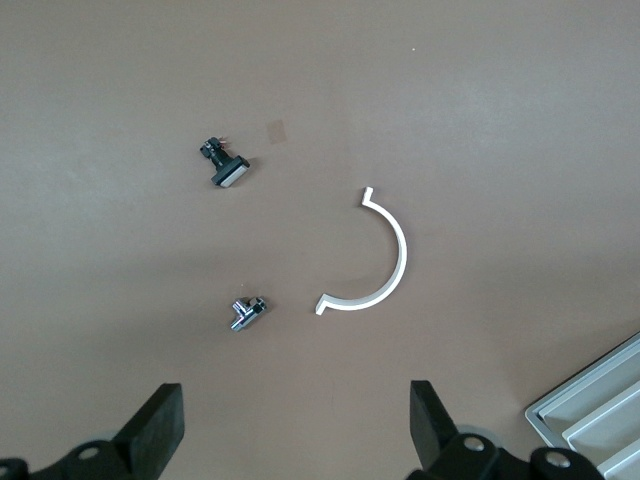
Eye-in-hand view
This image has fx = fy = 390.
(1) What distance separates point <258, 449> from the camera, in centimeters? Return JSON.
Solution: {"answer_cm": 61.2}
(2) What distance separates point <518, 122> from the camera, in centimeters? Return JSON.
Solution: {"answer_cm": 53.7}
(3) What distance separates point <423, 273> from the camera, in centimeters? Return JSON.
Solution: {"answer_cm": 56.9}
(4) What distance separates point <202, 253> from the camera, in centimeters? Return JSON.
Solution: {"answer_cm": 56.5}
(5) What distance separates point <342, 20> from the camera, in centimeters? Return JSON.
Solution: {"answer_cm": 51.8}
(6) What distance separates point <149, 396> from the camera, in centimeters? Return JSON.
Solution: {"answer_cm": 59.7}
